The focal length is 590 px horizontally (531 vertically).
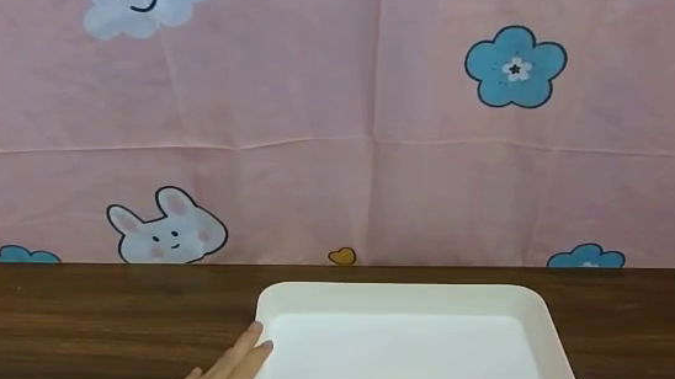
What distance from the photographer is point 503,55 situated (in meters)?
0.519

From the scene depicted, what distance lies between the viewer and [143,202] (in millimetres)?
601

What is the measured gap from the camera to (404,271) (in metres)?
0.632

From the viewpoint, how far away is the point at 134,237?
0.627m

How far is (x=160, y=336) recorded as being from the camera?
1.844ft

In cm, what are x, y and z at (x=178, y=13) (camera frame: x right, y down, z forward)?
(-12.7, -15.5, 48.7)

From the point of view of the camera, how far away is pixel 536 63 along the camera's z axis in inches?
20.36

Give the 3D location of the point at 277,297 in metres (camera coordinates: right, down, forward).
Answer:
(-0.056, 0.113, 0.544)

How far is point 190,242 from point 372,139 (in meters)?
0.236

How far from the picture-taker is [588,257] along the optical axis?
0.648 meters

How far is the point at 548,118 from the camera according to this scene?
1.797 feet

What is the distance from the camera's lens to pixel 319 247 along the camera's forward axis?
2.104 ft

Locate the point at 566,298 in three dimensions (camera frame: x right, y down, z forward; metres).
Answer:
(0.235, 0.124, 0.599)

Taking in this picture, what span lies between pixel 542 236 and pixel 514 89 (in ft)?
0.640
